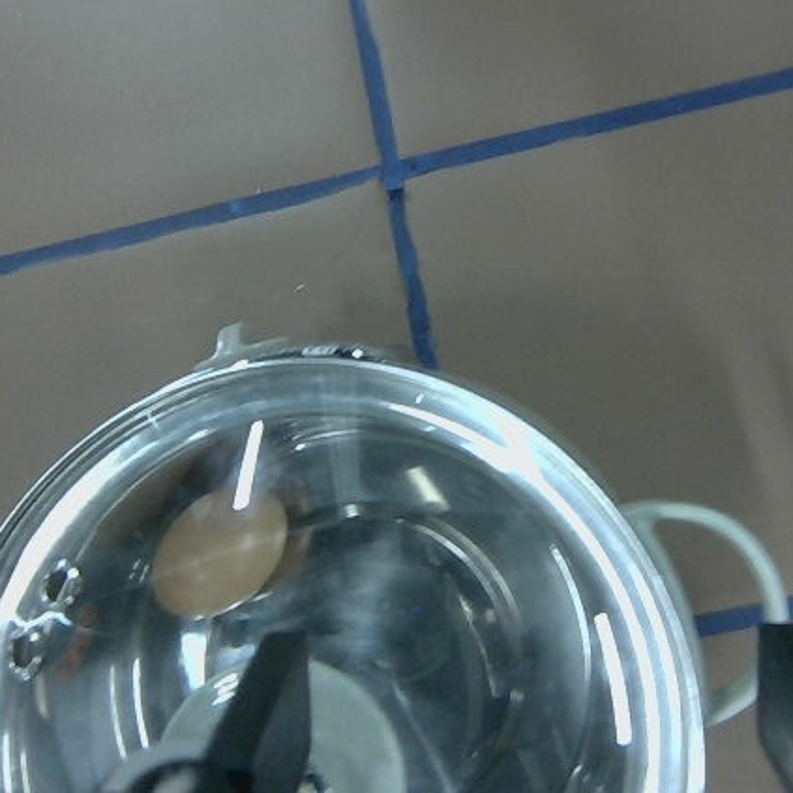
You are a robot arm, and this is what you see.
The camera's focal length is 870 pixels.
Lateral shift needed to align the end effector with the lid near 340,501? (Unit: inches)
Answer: left by 2.5
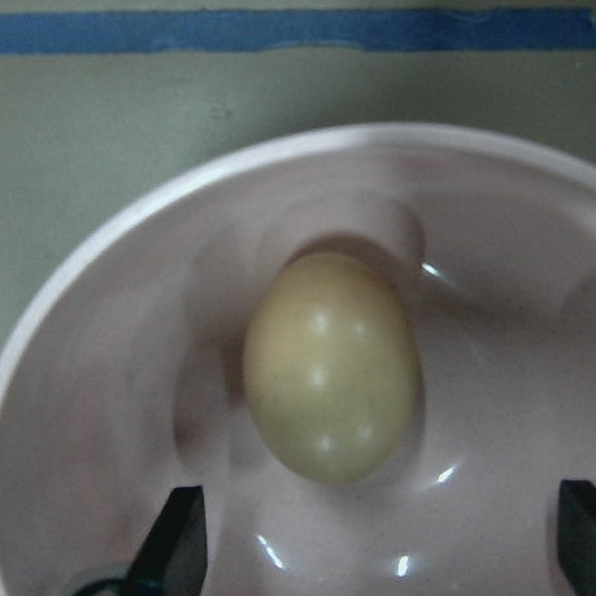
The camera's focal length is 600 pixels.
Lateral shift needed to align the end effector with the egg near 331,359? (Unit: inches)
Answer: left by 0.5
